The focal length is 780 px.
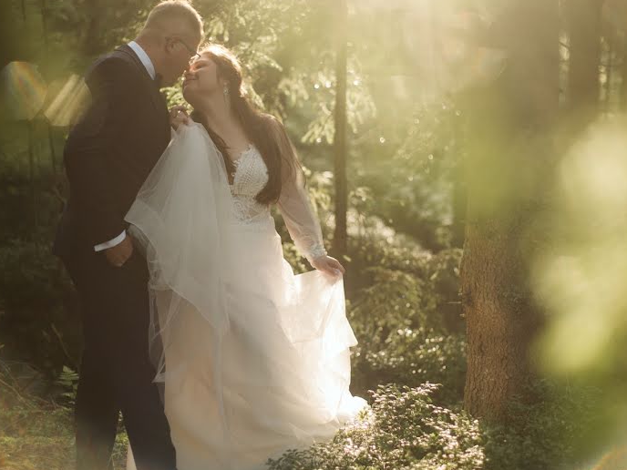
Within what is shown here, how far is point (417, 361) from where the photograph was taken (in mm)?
7857

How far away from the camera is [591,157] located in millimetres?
3263

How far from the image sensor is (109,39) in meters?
7.96

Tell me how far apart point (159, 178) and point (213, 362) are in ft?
3.44

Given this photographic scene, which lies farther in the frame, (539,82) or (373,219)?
(373,219)

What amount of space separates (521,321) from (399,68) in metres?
4.38

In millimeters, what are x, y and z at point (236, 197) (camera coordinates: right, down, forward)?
(-455, -223, 4602)

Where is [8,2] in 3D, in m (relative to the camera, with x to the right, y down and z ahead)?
(-3.52, -2.69, 8.92)

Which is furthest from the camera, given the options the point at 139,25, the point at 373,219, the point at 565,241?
the point at 373,219

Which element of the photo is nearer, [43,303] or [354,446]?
[354,446]

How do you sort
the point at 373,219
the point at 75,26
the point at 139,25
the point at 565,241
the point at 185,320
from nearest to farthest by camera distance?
the point at 565,241
the point at 185,320
the point at 139,25
the point at 75,26
the point at 373,219

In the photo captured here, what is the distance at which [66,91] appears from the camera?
9.02 m

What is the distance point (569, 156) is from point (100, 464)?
2.80m

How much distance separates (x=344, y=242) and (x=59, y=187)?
4.06 metres

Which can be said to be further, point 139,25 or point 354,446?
point 139,25

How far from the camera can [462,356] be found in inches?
298

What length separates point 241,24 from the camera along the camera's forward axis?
7.90 metres

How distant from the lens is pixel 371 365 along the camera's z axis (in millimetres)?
8163

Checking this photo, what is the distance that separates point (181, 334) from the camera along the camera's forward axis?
172 inches

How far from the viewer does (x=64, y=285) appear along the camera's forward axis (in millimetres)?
9205

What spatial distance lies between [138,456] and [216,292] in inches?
36.1

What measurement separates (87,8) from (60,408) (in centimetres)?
561

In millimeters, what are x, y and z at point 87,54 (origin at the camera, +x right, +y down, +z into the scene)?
(-2706, -2161, 9249)
